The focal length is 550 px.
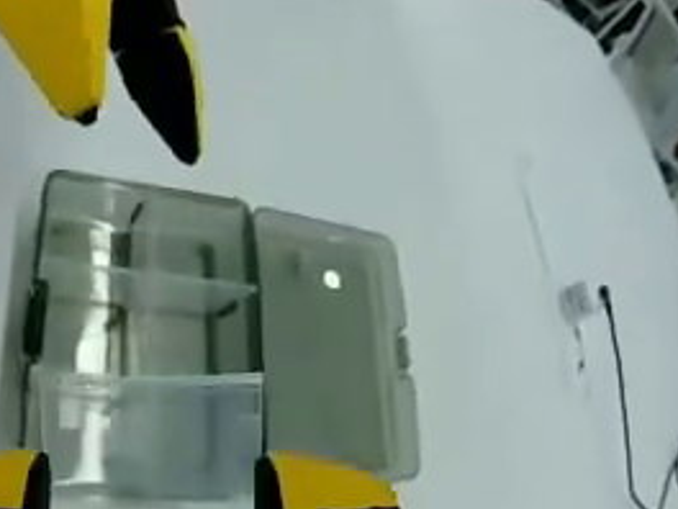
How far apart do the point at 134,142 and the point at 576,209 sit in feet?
1.839

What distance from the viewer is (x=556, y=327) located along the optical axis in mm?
535

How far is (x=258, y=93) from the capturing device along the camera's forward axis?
16.47 inches

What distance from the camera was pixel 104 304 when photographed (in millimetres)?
282

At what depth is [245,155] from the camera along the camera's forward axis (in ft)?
1.261

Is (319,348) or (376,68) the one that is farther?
(376,68)

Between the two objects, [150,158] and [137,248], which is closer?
[137,248]

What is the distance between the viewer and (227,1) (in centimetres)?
44.8

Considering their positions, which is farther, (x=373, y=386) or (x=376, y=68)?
(x=376, y=68)

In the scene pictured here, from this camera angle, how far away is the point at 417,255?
44.8 cm

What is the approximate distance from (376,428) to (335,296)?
0.088 metres

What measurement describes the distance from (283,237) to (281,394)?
0.097 m

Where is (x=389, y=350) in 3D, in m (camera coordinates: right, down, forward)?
(0.035, 0.063, 0.358)

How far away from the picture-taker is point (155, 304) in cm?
29.9

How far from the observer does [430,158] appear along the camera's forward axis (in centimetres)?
51.3

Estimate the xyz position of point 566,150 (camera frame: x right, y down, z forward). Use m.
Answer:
(0.334, -0.135, 0.722)

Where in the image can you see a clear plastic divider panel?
(147, 464)

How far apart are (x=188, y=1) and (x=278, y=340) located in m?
0.304
